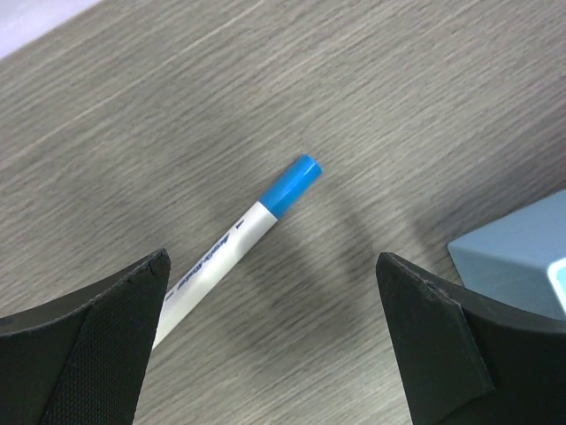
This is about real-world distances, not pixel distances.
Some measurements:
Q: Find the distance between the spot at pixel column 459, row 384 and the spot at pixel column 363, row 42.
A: 146mm
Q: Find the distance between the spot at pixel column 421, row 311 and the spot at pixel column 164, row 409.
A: 129mm
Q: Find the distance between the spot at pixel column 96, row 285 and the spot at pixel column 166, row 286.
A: 44mm
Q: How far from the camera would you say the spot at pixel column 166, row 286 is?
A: 146mm
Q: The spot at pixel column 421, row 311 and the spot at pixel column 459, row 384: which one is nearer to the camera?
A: the spot at pixel column 459, row 384
